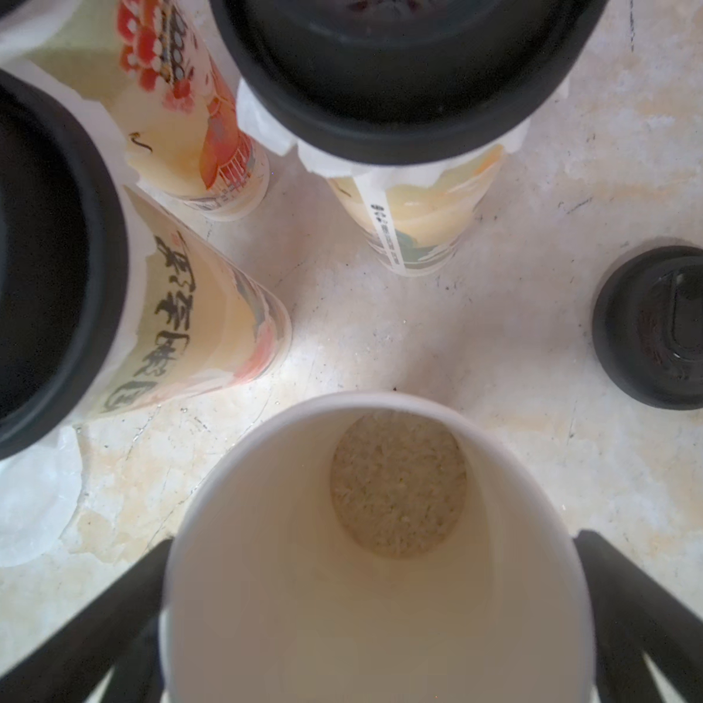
The gripper, to aim squarely at the cup near (x=18, y=301), must move in the image up.
To center on the cup near (x=18, y=301), the arm must translate left.
The distance between the lens and the cup near (x=18, y=301) is 8 cm.
